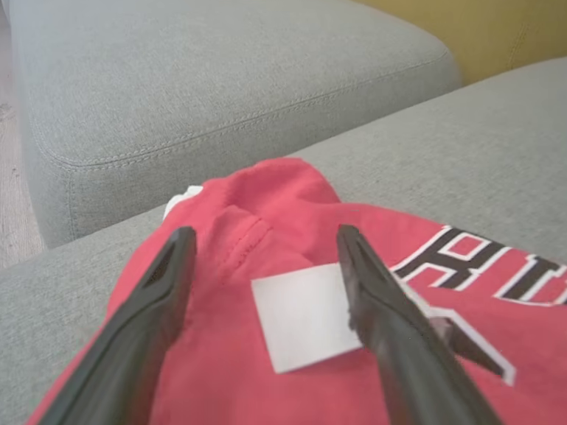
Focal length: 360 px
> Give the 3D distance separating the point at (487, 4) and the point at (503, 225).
18.1 inches
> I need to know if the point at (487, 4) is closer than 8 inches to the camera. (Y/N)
N
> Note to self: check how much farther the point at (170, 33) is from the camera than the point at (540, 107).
6.2 inches
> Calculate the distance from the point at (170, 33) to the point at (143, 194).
9.6 inches
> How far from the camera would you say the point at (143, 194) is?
12.6 inches
